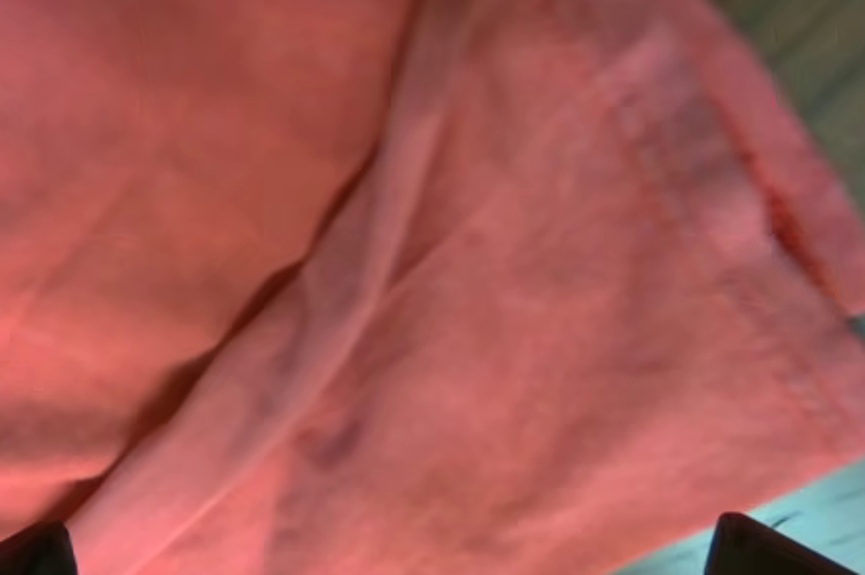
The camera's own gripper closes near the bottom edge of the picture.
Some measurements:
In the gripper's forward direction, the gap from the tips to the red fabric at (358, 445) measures 0.082 meters.
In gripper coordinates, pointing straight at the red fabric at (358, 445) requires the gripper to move down.
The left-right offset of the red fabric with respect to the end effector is 0.008 meters left.
